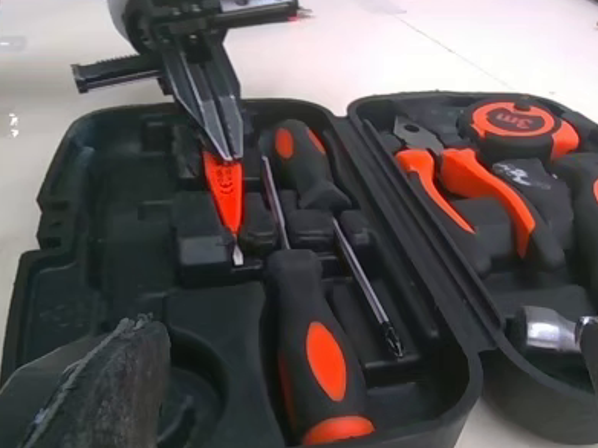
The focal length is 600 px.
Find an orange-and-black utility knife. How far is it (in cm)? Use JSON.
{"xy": [461, 173], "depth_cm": 30.5}
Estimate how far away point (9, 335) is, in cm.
18.9
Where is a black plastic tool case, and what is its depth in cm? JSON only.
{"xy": [135, 239], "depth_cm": 26.6}
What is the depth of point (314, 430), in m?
0.172
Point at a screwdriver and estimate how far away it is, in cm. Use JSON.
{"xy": [321, 376], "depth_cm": 18.4}
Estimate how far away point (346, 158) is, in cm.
30.1
